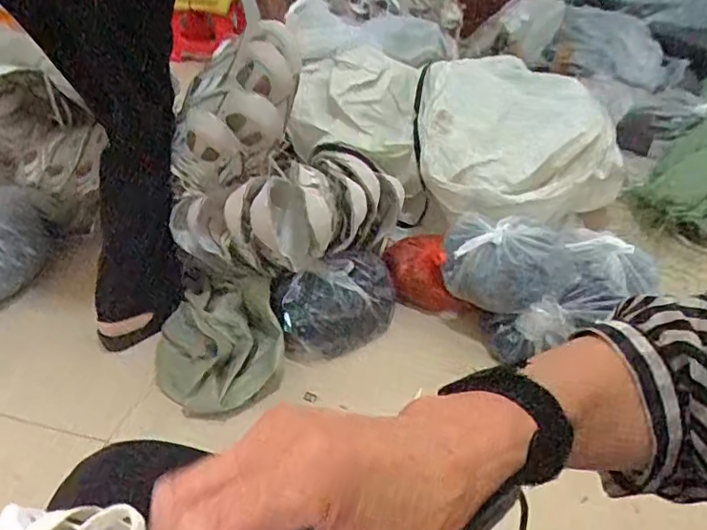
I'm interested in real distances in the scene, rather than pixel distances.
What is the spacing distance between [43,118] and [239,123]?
0.556 metres

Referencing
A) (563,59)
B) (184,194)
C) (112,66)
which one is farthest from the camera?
(563,59)

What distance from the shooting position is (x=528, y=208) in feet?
3.696

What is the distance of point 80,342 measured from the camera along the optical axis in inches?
43.66

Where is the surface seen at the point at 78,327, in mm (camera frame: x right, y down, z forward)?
(-536, 122, 1125)

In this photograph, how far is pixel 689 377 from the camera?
294mm

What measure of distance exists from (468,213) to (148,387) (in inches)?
26.61

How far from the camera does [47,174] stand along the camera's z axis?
4.381 feet

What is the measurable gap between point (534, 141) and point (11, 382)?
105.5 centimetres

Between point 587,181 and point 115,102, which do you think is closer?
point 115,102

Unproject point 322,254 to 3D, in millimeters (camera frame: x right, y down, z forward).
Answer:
(-57, -19, 1069)

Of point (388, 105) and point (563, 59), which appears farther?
point (563, 59)

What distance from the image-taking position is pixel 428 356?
44.02 inches

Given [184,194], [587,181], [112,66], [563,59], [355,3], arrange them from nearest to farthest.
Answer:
1. [112,66]
2. [184,194]
3. [587,181]
4. [563,59]
5. [355,3]

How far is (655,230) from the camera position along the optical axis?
4.327ft

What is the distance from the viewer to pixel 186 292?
1.133 m

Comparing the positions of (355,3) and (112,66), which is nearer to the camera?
(112,66)

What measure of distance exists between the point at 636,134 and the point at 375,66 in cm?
61.9

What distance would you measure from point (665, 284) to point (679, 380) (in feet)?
3.049

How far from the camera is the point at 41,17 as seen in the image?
96.2 centimetres

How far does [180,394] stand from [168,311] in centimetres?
18.8

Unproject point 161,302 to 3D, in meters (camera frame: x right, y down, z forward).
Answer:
(-0.379, 0.074, 1.139)

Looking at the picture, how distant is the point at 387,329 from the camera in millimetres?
1103
